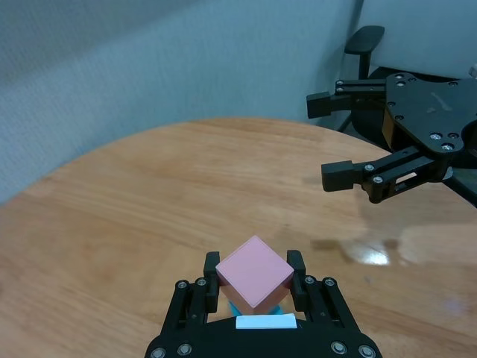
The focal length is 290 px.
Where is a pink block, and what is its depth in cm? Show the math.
Location: (253, 272)
Opposite edges: (230, 254), (279, 303)
Apparent size = √((279 − 230)² + (303 − 254)²) = 69 px
Physical size ≈ 3.7 cm
Depth = focal length × physical size ÷ apparent size = 290 × 3.7 ÷ 69 = 15.6 cm
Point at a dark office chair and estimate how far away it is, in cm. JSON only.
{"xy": [365, 41], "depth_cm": 96.4}
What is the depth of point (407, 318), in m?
0.228
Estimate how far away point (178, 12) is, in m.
0.475
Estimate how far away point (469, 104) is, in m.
0.178
